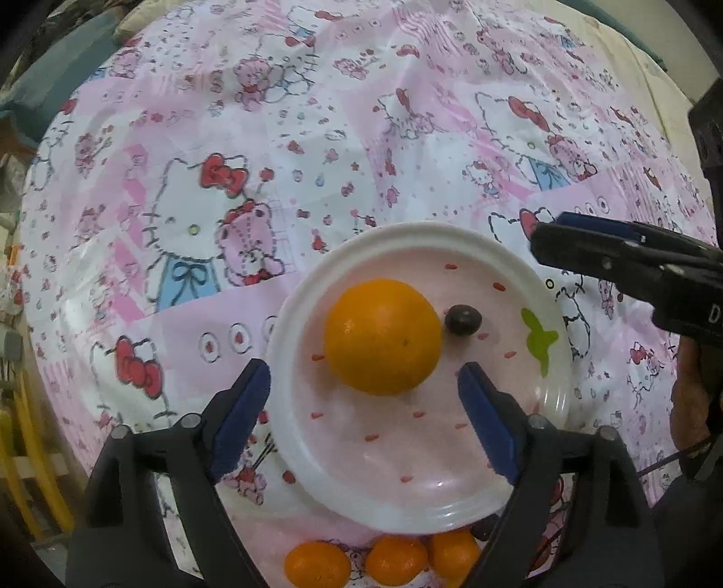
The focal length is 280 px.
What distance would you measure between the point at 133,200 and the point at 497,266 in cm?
29.4

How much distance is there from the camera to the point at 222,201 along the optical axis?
18.1 centimetres

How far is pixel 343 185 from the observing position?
0.617 feet

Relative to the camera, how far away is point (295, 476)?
127 millimetres

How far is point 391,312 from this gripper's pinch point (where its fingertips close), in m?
0.03

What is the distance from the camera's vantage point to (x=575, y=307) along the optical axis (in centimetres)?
17.6

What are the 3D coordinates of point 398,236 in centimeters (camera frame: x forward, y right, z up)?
(17.7, 2.3, 3.5)

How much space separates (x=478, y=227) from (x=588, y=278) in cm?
11.0

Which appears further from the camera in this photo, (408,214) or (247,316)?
(408,214)

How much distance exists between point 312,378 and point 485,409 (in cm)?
10.6

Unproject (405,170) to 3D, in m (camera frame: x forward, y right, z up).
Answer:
(0.204, 0.033, 0.094)

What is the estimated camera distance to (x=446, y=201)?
19.9cm

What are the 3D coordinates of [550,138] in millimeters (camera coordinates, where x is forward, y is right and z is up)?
(218, 204, 165)

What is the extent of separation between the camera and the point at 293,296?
161 millimetres

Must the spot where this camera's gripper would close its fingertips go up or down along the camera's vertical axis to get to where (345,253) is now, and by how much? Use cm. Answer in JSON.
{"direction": "up", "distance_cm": 5.7}

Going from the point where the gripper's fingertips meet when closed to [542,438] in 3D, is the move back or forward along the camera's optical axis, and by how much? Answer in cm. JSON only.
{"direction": "back", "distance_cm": 7.0}

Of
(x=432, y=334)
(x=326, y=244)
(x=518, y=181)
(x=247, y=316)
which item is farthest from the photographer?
(x=518, y=181)

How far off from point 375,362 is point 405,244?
3.24 inches

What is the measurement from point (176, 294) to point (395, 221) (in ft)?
0.53

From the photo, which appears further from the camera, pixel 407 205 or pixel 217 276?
pixel 407 205

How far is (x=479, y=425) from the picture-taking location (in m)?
0.09

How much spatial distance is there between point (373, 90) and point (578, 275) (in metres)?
0.24

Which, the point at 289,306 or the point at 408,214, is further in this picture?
the point at 408,214

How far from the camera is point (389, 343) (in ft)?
0.43

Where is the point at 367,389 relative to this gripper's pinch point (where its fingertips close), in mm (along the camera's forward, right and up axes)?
(10, 3, -18)

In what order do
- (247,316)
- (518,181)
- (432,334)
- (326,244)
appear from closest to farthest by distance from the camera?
1. (432,334)
2. (247,316)
3. (326,244)
4. (518,181)

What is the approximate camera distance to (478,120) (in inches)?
8.94
